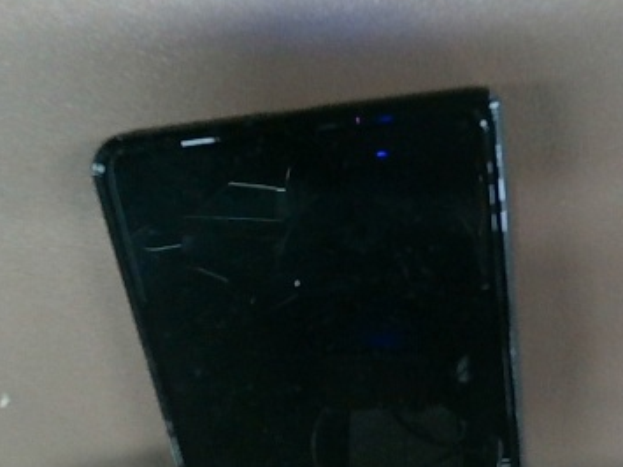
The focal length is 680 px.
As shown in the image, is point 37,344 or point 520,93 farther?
point 37,344

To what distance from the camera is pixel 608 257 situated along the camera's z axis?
0.128 m

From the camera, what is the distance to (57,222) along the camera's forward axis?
13.8 centimetres

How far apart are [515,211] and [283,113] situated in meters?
0.048

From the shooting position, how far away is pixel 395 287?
115mm

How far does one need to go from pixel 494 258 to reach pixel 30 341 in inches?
3.78

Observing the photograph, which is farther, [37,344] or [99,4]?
[37,344]

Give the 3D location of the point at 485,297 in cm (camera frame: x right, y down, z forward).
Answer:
(3.0, 1.1, 11.4)

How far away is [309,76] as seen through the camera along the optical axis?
12.5 cm

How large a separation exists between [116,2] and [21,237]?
4.8 cm

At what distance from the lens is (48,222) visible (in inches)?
5.46

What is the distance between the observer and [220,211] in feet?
0.380

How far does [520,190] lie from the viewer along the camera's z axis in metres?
0.126

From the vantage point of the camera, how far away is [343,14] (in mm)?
122

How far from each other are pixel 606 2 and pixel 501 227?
44 mm

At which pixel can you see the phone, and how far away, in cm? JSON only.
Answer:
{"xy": [332, 411], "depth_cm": 12.3}

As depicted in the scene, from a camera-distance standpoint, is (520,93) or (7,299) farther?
(7,299)

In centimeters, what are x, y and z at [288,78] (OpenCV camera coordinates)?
(-0.3, -2.7, 12.6)
